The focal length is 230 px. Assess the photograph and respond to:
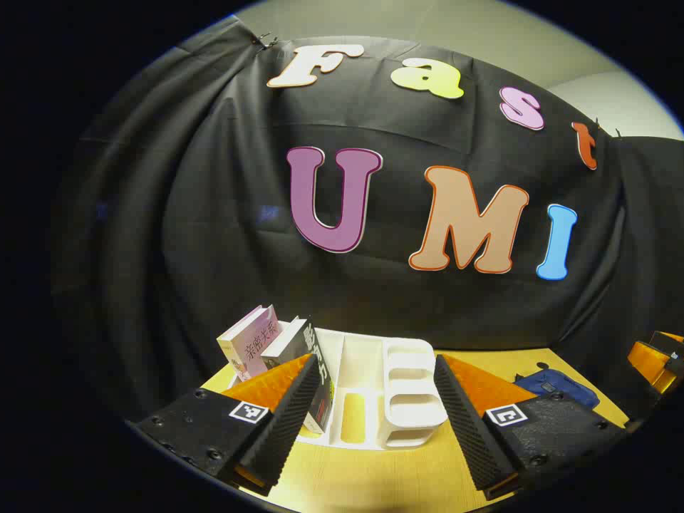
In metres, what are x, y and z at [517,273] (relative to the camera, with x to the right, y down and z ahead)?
(0.481, 0.051, 0.493)

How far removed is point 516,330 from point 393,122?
29.88 inches

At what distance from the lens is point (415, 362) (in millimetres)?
352

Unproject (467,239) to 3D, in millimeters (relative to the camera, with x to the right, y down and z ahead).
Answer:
(305, -51, 495)

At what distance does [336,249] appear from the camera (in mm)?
551

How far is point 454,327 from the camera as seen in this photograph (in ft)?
1.906

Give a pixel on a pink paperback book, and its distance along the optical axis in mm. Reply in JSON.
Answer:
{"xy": [249, 342], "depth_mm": 318}

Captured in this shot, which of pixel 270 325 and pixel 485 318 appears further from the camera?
pixel 485 318

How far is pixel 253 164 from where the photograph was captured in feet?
1.721

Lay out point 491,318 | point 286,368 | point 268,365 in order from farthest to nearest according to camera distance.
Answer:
point 491,318 → point 268,365 → point 286,368

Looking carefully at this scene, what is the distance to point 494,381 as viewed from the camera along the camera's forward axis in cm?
8.7

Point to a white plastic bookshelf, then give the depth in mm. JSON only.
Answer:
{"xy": [387, 392], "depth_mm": 281}

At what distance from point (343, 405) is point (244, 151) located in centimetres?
74.6

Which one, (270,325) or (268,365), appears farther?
(270,325)

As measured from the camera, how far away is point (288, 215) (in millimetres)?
551

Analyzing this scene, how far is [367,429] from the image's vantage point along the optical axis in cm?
33.2

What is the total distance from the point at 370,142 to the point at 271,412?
0.544 metres

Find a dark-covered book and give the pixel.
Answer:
[303,350]

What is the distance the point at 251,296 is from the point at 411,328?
0.475m

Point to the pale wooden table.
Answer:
(382, 471)

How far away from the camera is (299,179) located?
51.9 cm
